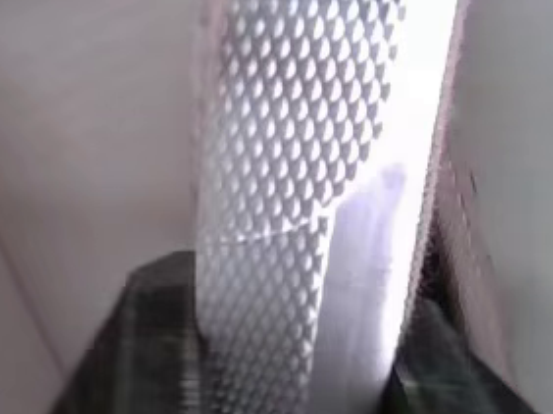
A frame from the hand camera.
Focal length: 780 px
real distance the point at (552, 271) to the point at (308, 334):
0.094 meters.
real distance the point at (359, 405) to the point at (226, 191):
0.023 meters.
real distance the point at (299, 203) to the point at (389, 165):
0.008 meters.
the point at (389, 165) or the point at (552, 271) nearer camera:
The point at (389, 165).
viewer distance to the point at (359, 405):
0.070 meters.
the point at (308, 334) depth estimate:
0.067 meters.
the point at (302, 8) camera range:
0.065 meters.
